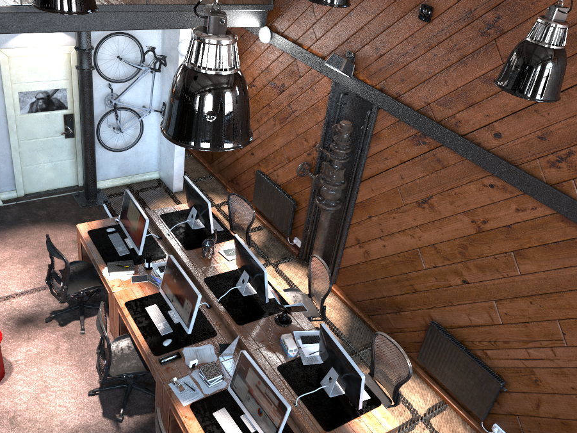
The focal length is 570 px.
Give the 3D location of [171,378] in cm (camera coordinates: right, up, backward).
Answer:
(-108, -150, -527)

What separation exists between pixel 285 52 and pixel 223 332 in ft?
12.6

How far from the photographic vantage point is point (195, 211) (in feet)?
23.7

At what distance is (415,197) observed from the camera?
6.27 meters

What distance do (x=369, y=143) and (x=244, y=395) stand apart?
326cm

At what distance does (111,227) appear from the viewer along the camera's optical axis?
7.08 metres

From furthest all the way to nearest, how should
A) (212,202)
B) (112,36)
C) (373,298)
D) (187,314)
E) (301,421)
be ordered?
1. (212,202)
2. (112,36)
3. (373,298)
4. (187,314)
5. (301,421)

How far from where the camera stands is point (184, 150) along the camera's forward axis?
9055mm

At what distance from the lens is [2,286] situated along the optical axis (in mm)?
6976

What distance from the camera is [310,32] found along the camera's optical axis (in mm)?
7148

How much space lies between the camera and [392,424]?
520 cm

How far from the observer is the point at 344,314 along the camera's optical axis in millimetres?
7469

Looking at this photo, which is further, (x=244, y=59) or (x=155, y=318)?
(x=244, y=59)

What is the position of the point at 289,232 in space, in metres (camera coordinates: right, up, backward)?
(0.02, -0.23, -8.39)

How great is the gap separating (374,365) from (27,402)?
11.5ft

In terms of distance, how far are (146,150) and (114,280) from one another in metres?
3.56

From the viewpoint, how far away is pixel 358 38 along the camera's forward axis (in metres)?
6.47

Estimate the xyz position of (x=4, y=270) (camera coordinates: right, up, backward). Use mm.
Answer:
(-3587, -684, -7215)

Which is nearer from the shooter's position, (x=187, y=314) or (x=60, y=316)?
(x=187, y=314)

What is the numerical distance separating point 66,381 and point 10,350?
2.55ft

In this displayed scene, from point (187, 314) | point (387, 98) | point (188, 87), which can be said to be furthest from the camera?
point (387, 98)

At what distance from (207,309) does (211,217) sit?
1319 millimetres

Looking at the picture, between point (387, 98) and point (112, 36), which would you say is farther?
point (112, 36)
